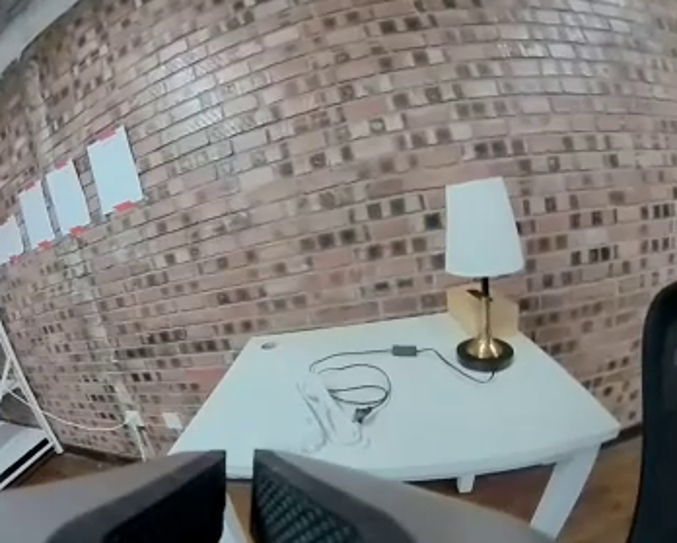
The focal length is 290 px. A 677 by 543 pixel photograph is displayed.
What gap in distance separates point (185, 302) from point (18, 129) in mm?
1257

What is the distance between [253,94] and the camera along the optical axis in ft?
2.767

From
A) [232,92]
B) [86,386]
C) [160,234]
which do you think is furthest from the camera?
[86,386]

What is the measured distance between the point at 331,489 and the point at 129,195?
1.170m

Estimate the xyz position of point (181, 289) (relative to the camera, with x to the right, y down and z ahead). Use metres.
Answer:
(-0.566, 0.057, 0.964)

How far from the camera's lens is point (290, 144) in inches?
34.57

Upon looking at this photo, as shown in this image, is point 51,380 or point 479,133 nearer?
point 479,133

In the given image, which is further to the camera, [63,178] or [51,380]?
[51,380]

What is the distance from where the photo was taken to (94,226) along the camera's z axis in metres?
0.913

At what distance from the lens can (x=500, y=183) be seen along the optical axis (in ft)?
1.811

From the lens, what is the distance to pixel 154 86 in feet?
2.694

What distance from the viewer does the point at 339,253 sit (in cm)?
94.1

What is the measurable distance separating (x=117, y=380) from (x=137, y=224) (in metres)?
0.775

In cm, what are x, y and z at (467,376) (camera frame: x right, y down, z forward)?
(28.0, 21.0, 60.5)

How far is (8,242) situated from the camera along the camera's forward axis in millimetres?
908

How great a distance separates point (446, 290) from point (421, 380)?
1.367ft

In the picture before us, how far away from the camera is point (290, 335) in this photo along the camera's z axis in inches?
37.96

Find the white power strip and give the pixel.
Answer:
(323, 411)
